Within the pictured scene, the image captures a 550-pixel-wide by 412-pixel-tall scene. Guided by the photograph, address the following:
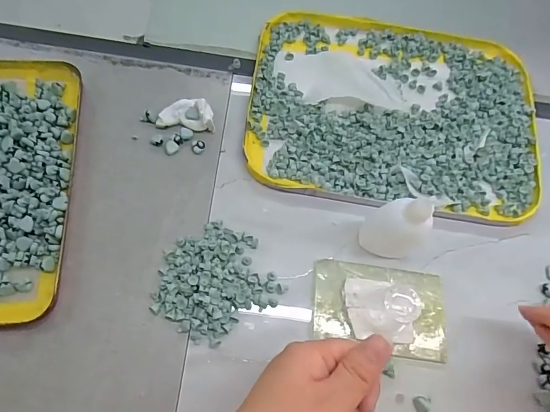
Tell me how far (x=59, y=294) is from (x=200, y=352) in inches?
4.67

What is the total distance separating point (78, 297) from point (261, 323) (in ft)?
0.469

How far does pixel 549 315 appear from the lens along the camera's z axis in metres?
0.291

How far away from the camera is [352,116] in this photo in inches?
15.73

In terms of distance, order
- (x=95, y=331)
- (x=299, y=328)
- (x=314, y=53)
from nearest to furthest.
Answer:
(x=95, y=331)
(x=299, y=328)
(x=314, y=53)

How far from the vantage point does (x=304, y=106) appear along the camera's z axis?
15.64 inches

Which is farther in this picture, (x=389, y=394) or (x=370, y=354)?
(x=389, y=394)

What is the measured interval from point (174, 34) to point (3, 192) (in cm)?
48.1

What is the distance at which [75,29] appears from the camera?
0.409m

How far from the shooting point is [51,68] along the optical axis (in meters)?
0.374

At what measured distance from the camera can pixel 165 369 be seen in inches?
11.88

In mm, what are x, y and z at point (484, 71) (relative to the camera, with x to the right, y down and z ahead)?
(212, -137, 436)

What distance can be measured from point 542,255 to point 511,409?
0.444ft

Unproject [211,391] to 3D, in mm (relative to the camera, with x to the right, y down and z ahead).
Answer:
(-48, 138, 302)

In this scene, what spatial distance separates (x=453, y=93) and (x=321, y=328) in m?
0.272

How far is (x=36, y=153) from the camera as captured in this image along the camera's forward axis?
32.9cm

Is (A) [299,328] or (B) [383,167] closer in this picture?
(A) [299,328]

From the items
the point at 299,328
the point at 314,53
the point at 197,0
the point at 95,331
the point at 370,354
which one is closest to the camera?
the point at 370,354

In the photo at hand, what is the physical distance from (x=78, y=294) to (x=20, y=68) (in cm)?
22.4

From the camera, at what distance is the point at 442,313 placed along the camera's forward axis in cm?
34.6

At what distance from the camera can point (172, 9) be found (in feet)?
2.240

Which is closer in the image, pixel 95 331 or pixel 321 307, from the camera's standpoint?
pixel 95 331

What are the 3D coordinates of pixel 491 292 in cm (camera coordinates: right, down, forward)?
(18.1, 7.3, 36.0)
